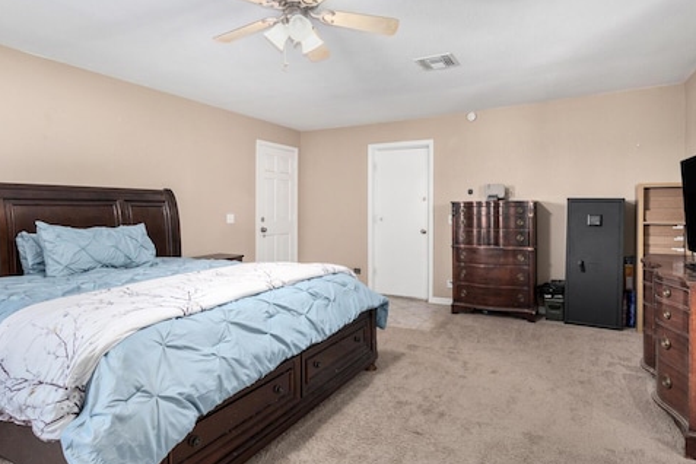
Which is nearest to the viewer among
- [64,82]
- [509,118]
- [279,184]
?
[64,82]

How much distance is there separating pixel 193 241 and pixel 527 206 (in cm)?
363

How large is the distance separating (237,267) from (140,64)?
1956mm

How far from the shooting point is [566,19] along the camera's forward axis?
8.55ft

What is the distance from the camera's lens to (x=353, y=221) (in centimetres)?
599

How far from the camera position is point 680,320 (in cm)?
224

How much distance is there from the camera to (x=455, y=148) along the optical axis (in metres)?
5.23

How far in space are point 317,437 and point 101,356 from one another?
4.07ft

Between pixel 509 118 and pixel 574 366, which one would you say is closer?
pixel 574 366

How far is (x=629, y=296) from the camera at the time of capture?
14.0ft

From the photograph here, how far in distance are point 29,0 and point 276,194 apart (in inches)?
146

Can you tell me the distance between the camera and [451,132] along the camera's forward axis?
5.25m

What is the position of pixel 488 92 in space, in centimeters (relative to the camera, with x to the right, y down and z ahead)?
(145, -145, 428)

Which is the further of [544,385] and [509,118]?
[509,118]

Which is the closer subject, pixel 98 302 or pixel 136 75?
pixel 98 302

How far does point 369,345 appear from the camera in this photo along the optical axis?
321cm

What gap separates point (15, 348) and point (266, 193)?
162 inches

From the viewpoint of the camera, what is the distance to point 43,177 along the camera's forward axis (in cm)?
328

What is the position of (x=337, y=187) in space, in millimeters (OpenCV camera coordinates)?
(-151, -659, 6071)

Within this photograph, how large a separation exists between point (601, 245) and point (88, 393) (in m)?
4.42

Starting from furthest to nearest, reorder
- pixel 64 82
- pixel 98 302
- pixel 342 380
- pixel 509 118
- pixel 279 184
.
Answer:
pixel 279 184 > pixel 509 118 > pixel 64 82 > pixel 342 380 > pixel 98 302

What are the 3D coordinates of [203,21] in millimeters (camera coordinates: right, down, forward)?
(-940, -1375, 2656)

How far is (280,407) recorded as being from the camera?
2.28 m
